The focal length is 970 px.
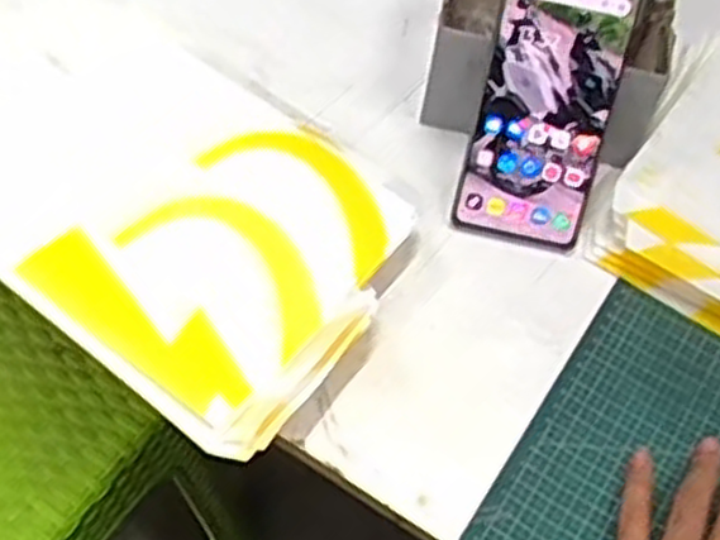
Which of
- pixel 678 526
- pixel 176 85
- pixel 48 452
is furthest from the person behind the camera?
pixel 48 452

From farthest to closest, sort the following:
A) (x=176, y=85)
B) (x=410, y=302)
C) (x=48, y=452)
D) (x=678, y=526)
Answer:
1. (x=48, y=452)
2. (x=176, y=85)
3. (x=410, y=302)
4. (x=678, y=526)

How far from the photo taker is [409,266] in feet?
1.859

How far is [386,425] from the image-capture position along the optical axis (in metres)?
0.507

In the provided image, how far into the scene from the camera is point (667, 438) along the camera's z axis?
515mm

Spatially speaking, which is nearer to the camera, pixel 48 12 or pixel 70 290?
pixel 70 290

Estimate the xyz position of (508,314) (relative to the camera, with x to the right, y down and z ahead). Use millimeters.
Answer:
(85, 26, 552)

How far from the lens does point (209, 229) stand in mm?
512

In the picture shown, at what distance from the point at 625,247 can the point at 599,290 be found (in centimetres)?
2.9

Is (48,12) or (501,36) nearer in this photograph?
(501,36)

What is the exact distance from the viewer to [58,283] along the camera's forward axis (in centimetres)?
48.6

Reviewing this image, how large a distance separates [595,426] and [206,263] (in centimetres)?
22.5

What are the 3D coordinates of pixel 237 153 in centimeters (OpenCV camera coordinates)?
(-6.8, -6.4, 53.7)

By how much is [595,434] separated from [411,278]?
0.135 meters

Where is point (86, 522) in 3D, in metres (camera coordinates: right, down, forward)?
(-0.197, 0.183, 0.689)

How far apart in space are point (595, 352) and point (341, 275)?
0.498 feet

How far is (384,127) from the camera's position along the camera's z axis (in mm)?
629

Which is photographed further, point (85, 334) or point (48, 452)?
point (48, 452)

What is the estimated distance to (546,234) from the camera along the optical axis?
22.62 inches

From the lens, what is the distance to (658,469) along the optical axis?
50.4 centimetres

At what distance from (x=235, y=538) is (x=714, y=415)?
2.285 feet

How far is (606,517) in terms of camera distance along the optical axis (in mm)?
489

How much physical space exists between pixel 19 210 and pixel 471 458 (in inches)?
11.14
